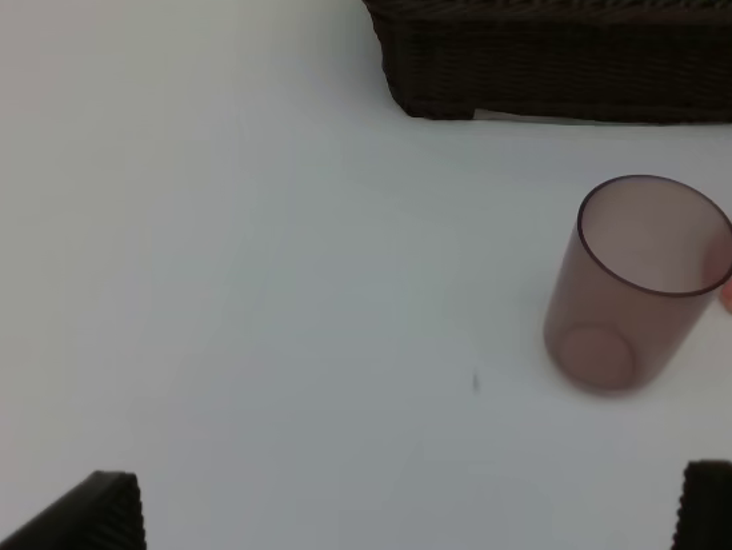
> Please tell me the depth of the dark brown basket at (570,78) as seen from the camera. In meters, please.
Approx. 0.515 m.
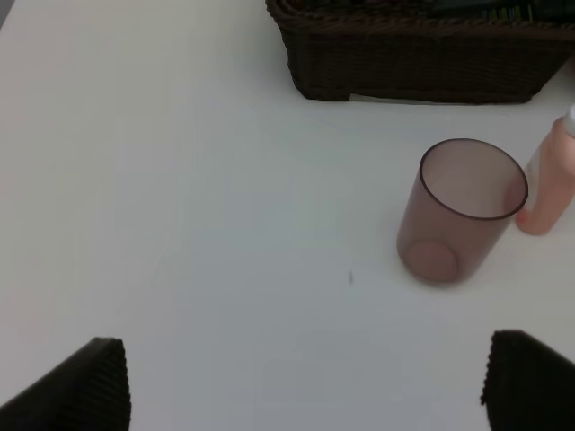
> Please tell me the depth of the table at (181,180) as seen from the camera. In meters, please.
Approx. 0.492 m.
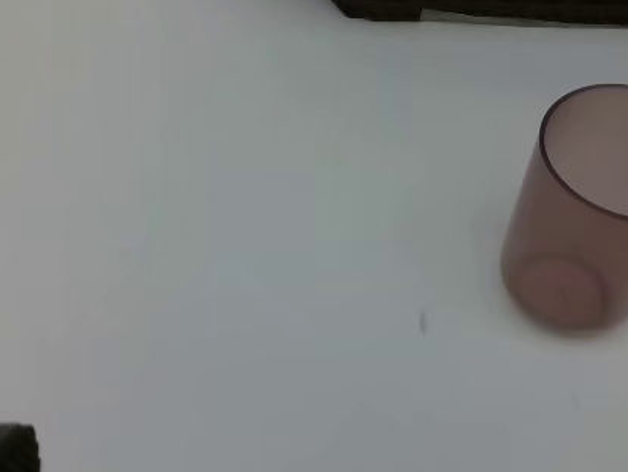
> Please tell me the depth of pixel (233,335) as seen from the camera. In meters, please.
Approx. 0.429 m.
